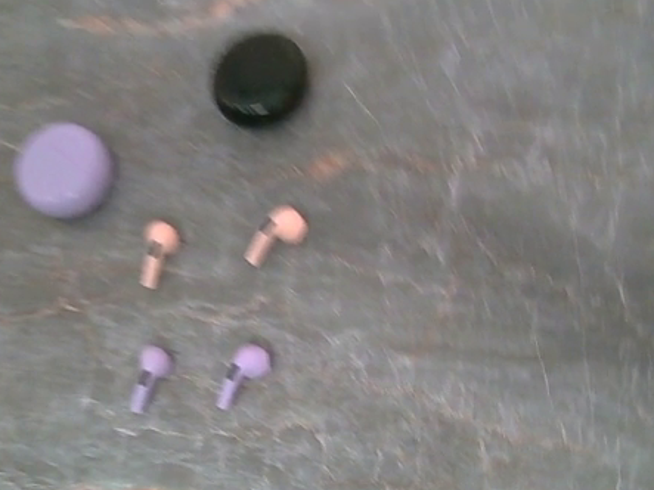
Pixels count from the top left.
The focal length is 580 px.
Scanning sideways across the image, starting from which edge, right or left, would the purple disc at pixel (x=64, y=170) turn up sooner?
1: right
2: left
2
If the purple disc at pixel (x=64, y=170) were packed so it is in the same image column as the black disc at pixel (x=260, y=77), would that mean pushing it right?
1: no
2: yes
2
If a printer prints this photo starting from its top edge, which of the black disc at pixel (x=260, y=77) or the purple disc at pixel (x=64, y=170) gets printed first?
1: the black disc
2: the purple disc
1
